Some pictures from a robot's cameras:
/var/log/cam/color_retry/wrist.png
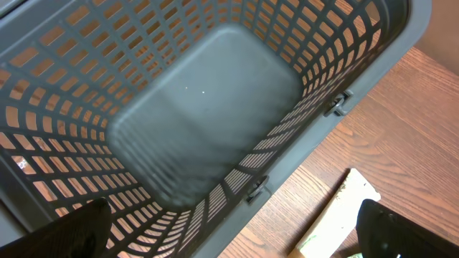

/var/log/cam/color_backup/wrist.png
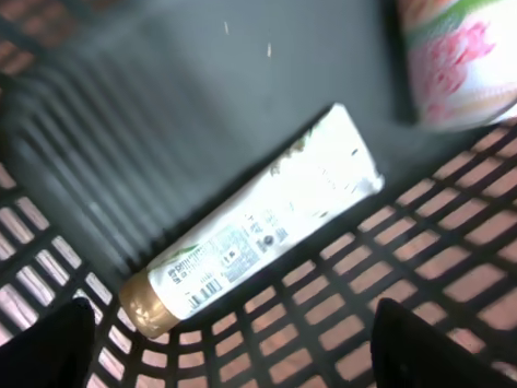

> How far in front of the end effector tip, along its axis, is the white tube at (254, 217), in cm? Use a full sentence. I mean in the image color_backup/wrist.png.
The remaining forward travel before the fingers are even with the white tube at (254, 217) is 14.3 cm.
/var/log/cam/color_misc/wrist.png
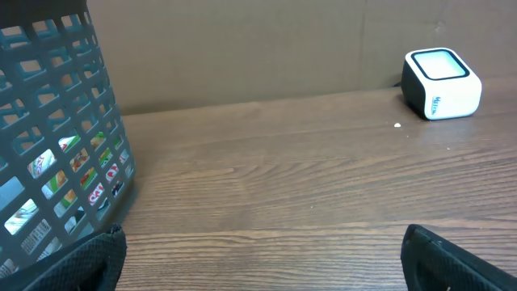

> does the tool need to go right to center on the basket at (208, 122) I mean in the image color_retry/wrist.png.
nope
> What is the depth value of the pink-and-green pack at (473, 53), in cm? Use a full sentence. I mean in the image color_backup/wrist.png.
The camera sees the pink-and-green pack at (473, 53) at a depth of 20.4 cm.
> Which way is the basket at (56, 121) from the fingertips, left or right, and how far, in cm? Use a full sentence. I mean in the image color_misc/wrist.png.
The left-right offset of the basket at (56, 121) with respect to the end effector is 18.4 cm left.
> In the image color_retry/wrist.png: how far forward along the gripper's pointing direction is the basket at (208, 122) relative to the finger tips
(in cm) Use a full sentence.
Along the gripper's pointing direction, the basket at (208, 122) lies ahead of the fingertips by 33.0 cm.
